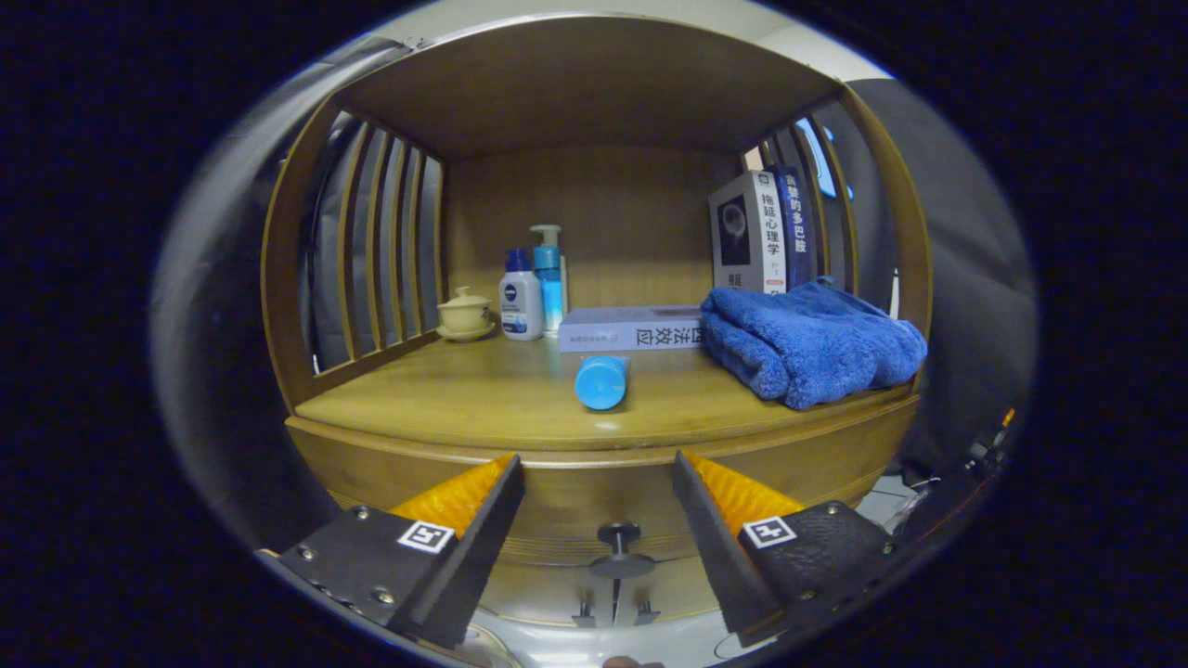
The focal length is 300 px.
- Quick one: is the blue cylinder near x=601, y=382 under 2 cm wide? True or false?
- false
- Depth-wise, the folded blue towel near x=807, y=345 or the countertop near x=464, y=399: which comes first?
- the folded blue towel
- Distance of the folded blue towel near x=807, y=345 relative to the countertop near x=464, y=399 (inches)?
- about 9.4 in
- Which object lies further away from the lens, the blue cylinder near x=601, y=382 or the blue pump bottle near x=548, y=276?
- the blue pump bottle
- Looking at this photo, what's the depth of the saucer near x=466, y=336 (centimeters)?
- about 39.2 cm
